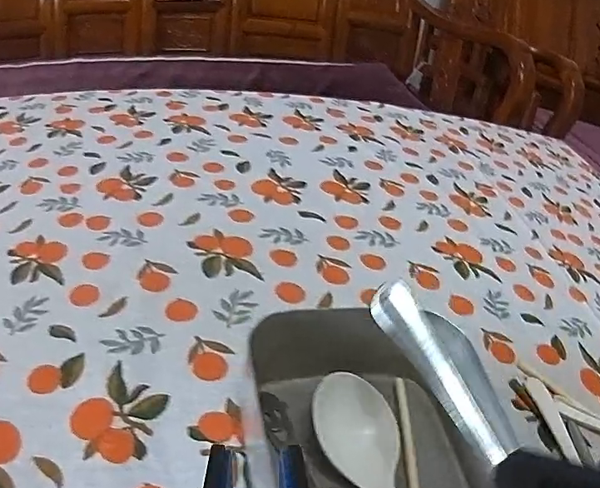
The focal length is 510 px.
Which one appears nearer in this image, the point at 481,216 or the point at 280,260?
the point at 280,260

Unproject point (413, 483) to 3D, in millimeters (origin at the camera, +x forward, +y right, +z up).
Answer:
(244, 62, -123)

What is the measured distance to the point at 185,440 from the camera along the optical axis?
0.247 metres

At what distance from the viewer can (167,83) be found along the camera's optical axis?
40.18 inches

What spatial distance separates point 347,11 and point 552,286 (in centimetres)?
106.6

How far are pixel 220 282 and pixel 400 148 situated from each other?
1.130 ft

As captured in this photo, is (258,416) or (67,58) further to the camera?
(67,58)

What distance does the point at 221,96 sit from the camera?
0.666m

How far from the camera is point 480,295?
0.398 m

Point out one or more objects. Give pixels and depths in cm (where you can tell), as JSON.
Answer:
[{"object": "grey tray", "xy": [308, 342], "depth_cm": 27.2}, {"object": "white spoon", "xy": [358, 425], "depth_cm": 26.4}, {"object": "pale chopstick", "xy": [408, 450], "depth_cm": 26.0}, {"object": "flat metal utensil", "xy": [449, 367]}]

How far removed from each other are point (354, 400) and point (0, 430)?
19.8 cm

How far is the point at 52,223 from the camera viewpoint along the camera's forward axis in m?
0.382

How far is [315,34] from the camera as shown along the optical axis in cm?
127.8

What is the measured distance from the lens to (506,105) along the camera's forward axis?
0.880 meters

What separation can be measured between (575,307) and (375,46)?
107.9cm

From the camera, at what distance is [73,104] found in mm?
596

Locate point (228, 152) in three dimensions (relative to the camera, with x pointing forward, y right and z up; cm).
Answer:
(52.6, -7.3, 9.6)

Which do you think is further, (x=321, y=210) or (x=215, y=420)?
(x=321, y=210)
